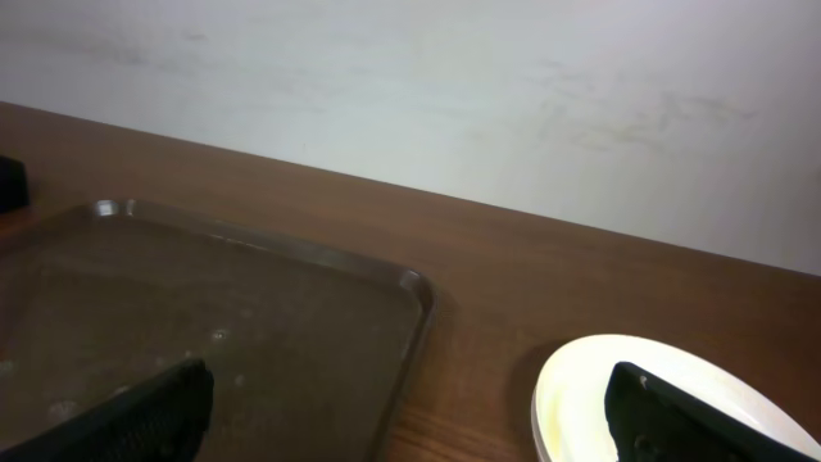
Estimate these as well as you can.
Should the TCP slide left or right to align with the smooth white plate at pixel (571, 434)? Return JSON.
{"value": "right"}
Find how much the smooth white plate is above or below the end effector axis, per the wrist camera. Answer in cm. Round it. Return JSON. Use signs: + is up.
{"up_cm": -17}
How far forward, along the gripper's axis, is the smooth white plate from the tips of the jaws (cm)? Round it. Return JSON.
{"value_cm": 13}
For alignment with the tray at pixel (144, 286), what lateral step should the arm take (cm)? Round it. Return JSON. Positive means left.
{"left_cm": 24}
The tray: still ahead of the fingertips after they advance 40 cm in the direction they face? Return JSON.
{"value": false}
